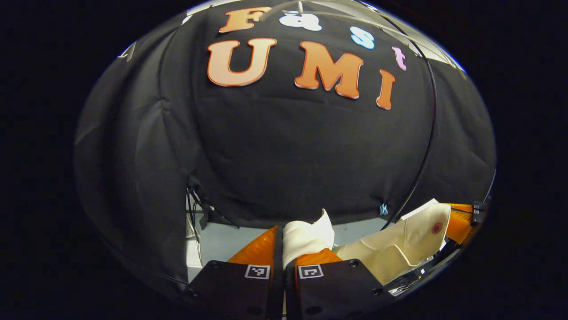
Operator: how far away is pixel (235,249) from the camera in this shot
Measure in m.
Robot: 0.744 meters.
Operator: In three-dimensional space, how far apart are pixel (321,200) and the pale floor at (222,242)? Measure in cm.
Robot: 78.1 centimeters.
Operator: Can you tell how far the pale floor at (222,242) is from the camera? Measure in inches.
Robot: 30.4 inches.
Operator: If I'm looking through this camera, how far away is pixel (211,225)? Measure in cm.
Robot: 88.8 centimeters.
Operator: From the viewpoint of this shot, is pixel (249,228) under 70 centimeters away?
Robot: No.
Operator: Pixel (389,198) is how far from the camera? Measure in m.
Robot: 0.896 meters.
